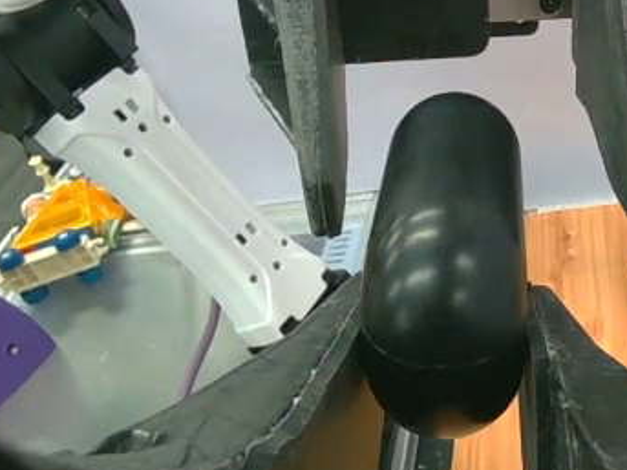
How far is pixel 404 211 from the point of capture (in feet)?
0.373

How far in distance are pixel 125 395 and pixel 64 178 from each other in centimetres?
45.8

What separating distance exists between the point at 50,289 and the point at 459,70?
0.531 meters

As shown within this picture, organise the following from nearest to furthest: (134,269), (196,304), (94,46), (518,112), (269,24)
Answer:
(269,24), (94,46), (518,112), (196,304), (134,269)

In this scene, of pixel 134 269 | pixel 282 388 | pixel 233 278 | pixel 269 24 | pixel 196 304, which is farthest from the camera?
pixel 134 269

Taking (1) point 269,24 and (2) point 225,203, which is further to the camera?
(2) point 225,203

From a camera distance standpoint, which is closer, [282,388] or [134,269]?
[282,388]

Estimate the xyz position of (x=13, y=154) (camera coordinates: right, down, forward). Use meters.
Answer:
(-1.119, -0.315, 3.306)

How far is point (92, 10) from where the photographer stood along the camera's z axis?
48.4 cm

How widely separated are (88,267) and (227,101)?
0.267 metres

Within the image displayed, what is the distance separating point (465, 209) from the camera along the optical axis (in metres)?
0.110

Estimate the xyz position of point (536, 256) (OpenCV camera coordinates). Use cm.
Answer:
(20.9, 2.1, 71.5)

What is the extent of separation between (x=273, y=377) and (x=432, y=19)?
0.396ft

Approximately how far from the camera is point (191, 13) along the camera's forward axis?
792 millimetres

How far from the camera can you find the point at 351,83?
798 mm

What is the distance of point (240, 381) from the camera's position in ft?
0.324

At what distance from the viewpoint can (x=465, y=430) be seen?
10.8 centimetres

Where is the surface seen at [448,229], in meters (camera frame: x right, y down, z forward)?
(0.019, -0.001, 0.107)

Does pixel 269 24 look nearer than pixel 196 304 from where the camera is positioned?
Yes

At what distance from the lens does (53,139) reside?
1.619 ft

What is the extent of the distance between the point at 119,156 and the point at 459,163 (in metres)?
0.404

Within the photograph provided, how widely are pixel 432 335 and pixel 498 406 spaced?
0.016 m

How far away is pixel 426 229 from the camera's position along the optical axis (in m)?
0.108
